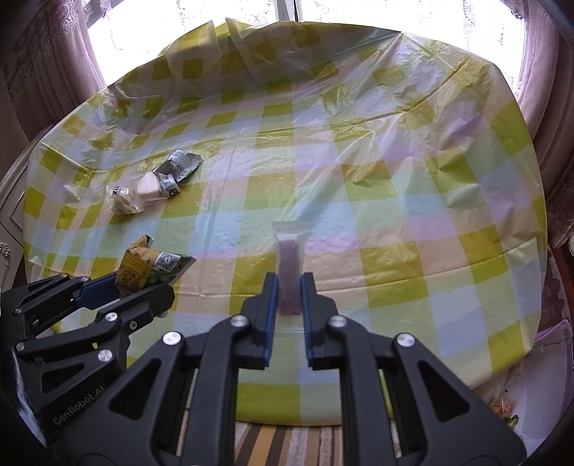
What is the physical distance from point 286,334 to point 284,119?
324 millimetres

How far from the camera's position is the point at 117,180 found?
1.056ft

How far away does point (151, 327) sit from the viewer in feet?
0.527

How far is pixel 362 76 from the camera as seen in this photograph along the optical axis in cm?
33.6

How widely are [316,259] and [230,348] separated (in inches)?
5.19

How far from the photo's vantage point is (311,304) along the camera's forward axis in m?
0.091

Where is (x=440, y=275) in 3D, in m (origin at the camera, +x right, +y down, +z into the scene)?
(0.135, 0.047, 0.161)

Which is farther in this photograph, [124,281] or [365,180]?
[365,180]

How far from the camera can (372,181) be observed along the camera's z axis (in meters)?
0.233

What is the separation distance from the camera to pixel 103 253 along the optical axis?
21.9cm

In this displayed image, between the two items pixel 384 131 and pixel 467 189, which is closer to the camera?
pixel 467 189

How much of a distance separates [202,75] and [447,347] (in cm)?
64.6

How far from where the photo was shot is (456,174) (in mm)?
207

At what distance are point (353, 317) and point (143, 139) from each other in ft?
1.766

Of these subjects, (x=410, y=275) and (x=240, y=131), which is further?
(x=240, y=131)

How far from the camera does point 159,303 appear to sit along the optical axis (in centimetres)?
11.0

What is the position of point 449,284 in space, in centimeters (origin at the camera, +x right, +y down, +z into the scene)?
(14.2, 5.4, 15.4)
